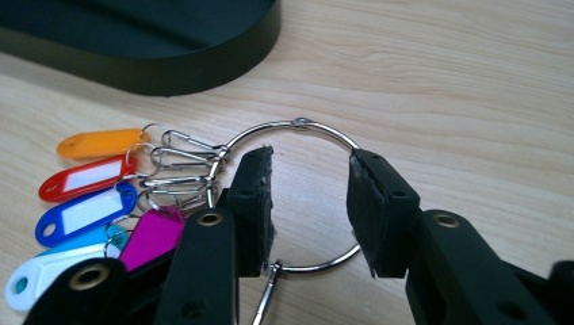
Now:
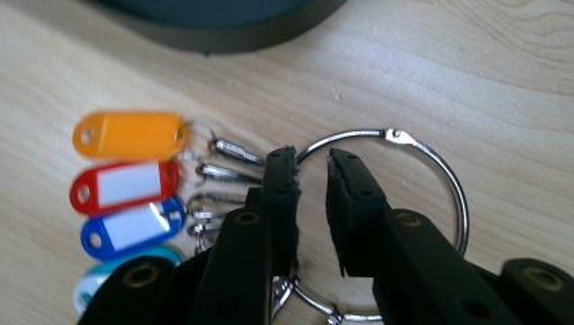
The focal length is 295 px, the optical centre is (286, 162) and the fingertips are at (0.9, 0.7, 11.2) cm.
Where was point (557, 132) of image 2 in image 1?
[419, 113]
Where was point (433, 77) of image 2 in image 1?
[322, 93]
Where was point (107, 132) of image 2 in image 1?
[84, 142]
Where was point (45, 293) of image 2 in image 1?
out of view
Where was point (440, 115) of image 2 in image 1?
[334, 112]
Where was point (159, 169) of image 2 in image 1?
[121, 162]
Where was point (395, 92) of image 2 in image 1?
[299, 103]
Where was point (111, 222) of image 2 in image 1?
[69, 210]
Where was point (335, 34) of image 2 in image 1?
[253, 78]
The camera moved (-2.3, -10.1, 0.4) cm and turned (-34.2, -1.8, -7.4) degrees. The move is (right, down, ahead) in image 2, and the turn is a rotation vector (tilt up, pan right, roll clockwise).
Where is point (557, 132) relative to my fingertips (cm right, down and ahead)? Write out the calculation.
Same point in image 1: (419, 113)
Lens distortion: small
Corrected for the turn = (419, 113) rotated by (34.2, 1.8, 7.4) degrees = (499, -92)
Parallax in y = -92 - 132 = -224 px
Pixels from centre = -92 - 162 = -254 px
Depth = (focal length × move down - pixels from centre × move ahead) / parallax = (295 × (-10.1) - (-254) × 0.4) / (-224) = (-2979.5 - (-101.6)) / (-224) = -2877.9 / (-224) = 12.8 cm
Right of the camera = (x - centre x) × depth / focal length = (557 - 286) × 12.8 / 295 = 11.8 cm
Down from the camera = (y - centre y) × depth / focal length = (132 - 162) × 12.8 / 295 = -1.3 cm
From the fingertips = (right, down, depth) - fingertips = (11.8, -1.3, 12.8) - (0.9, 0.7, 11.2) = (10.9, -2.0, 1.6) cm
Would the fingertips close on that exact spot? no
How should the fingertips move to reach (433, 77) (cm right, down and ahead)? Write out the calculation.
Same point in image 1: (322, 93)
Lens distortion: small
Corrected for the turn = (322, 93) rotated by (34.2, 1.8, 7.4) degrees = (377, -149)
Parallax in y = -149 - 77 = -226 px
Pixels from centre = -149 - 162 = -311 px
Depth = (focal length × move down - pixels from centre × move ahead) / parallax = (295 × (-10.1) - (-311) × 0.4) / (-226) = (-2979.5 - (-124.4)) / (-226) = -2855.1 / (-226) = 12.6 cm
Right of the camera = (x - centre x) × depth / focal length = (433 - 286) × 12.6 / 295 = 6.3 cm
Down from the camera = (y - centre y) × depth / focal length = (77 - 162) × 12.6 / 295 = -3.6 cm
From the fingertips = (right, down, depth) - fingertips = (6.3, -3.6, 12.6) - (0.9, 0.7, 11.2) = (5.4, -4.3, 1.4) cm
Would the fingertips close on that exact spot? no
